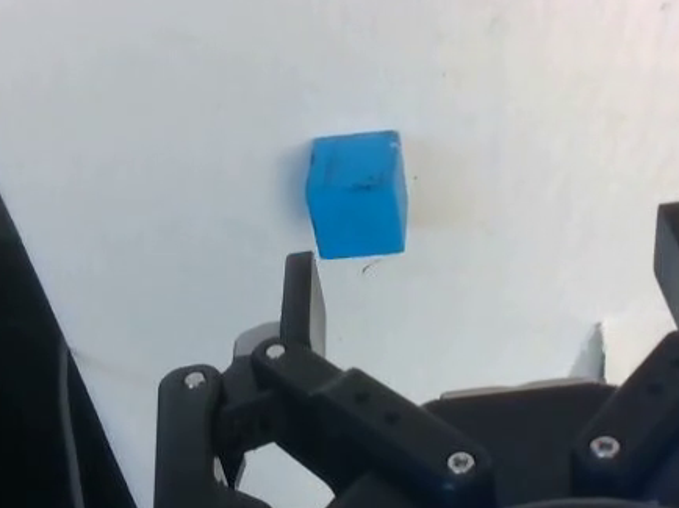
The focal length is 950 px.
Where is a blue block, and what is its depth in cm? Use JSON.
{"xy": [359, 193], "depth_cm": 50.5}
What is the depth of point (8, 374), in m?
1.654
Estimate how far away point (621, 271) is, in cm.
58.9
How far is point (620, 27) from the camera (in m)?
0.479
